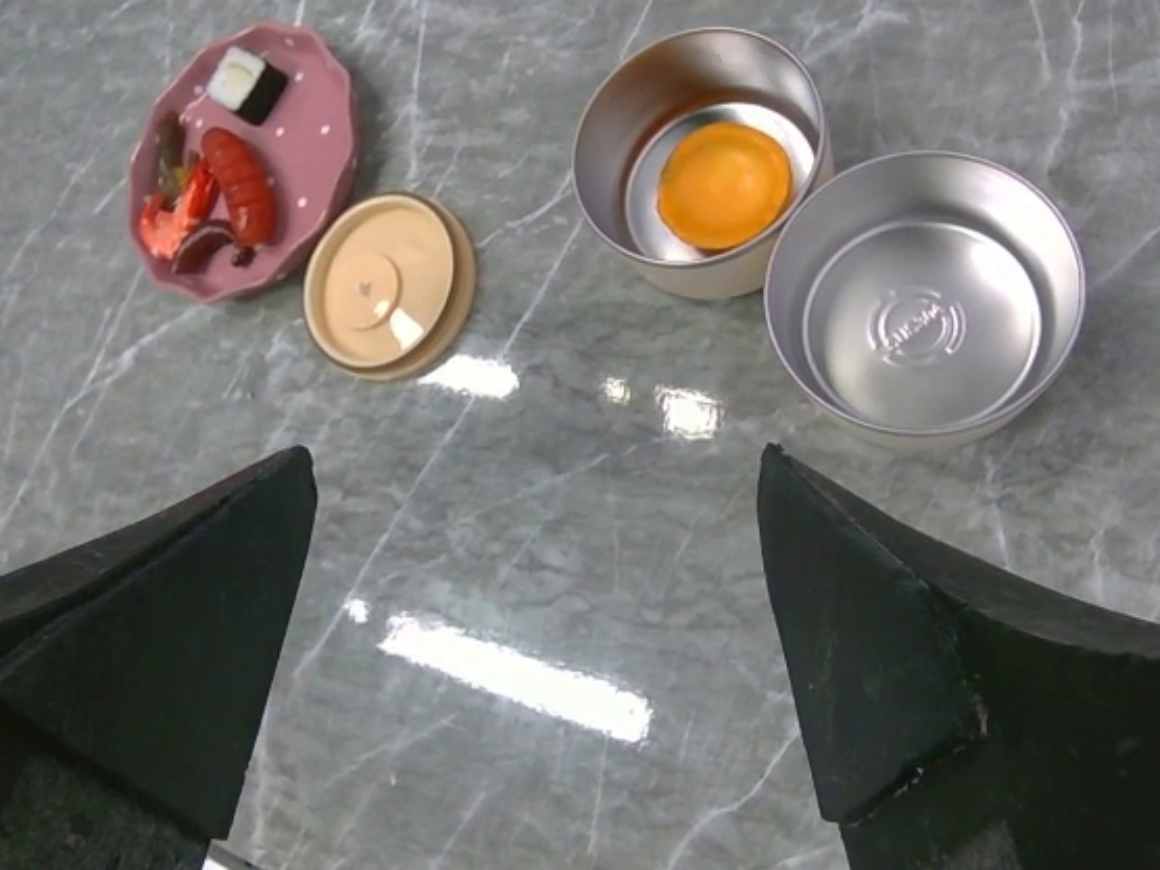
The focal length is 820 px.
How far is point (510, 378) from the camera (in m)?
0.452
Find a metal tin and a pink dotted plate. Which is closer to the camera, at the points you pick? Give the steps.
Metal tin: at (714, 74), depth ~ 40.1 cm
Pink dotted plate: at (305, 142), depth ~ 53.5 cm
Compare the depths: 40.1 < 53.5
Closer: metal tin
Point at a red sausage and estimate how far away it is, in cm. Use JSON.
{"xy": [236, 167], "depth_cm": 52.0}
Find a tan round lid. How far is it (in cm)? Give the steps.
Position in the image: (389, 286)
Opposite edges: (348, 370), (432, 202)
Size in the image = sqrt((432 - 348)**2 + (370 - 202)**2) = 188 px
Physical size ~ 10.9 cm
Distance from the camera = focal length * physical size / size in the image = 820 * 10.9 / 188 = 47.5 cm
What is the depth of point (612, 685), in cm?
39.6
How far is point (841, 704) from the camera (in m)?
0.103
